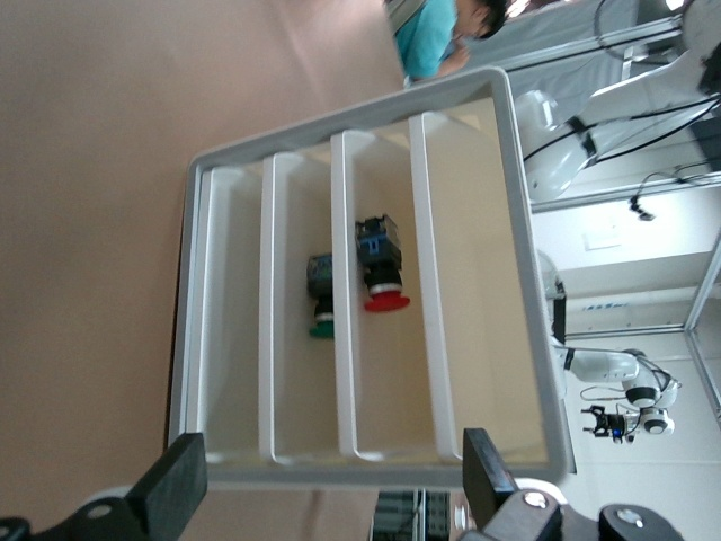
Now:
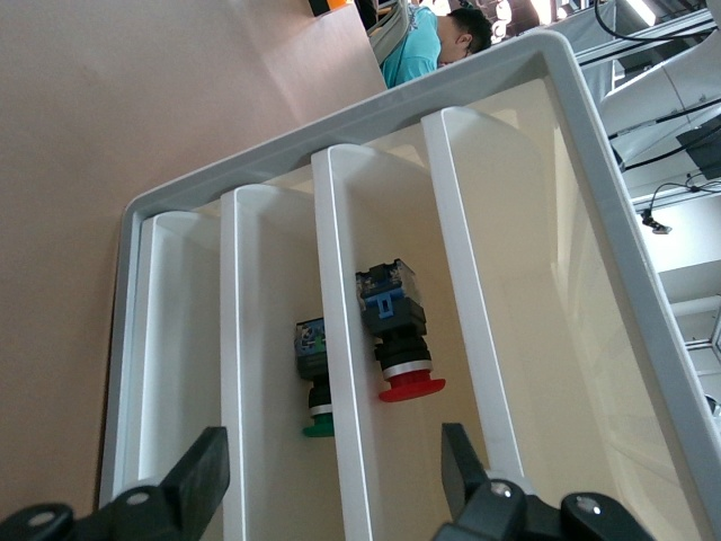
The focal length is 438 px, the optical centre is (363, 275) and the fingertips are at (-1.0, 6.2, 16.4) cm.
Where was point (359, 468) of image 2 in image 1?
[348, 358]
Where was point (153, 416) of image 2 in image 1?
[209, 315]
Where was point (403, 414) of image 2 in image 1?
[381, 321]
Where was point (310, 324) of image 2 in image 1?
[320, 258]
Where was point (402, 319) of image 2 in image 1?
[384, 255]
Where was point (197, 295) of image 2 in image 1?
[238, 232]
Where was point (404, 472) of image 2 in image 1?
[378, 362]
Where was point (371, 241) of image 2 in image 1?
[368, 200]
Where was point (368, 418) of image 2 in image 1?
[357, 323]
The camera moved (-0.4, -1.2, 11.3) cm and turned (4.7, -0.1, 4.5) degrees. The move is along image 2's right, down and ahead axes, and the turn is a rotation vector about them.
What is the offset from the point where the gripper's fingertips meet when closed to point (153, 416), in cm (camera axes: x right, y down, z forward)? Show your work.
Match in image 1: (209, 315)
Lens distortion: small
With the camera's turn undone = (209, 315) rotated by (-4.7, 0.1, -4.5) degrees = (213, 364)
Parallax in x = 213 − 153 = 60 px
Pixels from centre = 213 − 363 = -150 px
Depth = (focal length × move right − pixels from centre × move ahead) ÷ parallax = (438 × (-0.4) − (-150) × 11.3) ÷ 60 = (-175.2 − (-1695)) ÷ 60 = 1519.8 ÷ 60 = 25.3 cm
Right of the camera ≈ -12.3 cm
Down from the camera ≈ 8.2 cm
Offset = (right, down, depth) − fingertips = (-12.3, 8.2, 25.3) − (-1.0, 6.2, 16.4) = (-11.3, 2.0, 8.9) cm
Between the fingers? no
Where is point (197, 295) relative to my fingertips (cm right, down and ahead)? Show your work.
Match in image 1: (238, 232)
Lens distortion: small
With the camera's turn undone = (238, 232) rotated by (-4.7, 0.1, -4.5) degrees = (238, 278)
Parallax in x = 238 − 197 = 41 px
Pixels from centre = 238 − 363 = -125 px
Depth = (focal length × move right − pixels from centre × move ahead) ÷ parallax = (438 × (-0.4) − (-125) × 11.3) ÷ 41 = (-175.2 − (-1412.5)) ÷ 41 = 1237.3 ÷ 41 = 30.2 cm
Right of the camera = (x − centre x) × depth ÷ focal length = (197 − 363) × 30.2 ÷ 438 = -11.4 cm
Down from the camera = (y − centre y) × depth ÷ focal length = (295 − 275) × 30.2 ÷ 438 = 1.4 cm
Offset = (right, down, depth) − fingertips = (-11.4, 1.4, 30.2) − (-1.0, 6.2, 16.4) = (-10.4, -4.8, 13.8) cm
Between the fingers? no
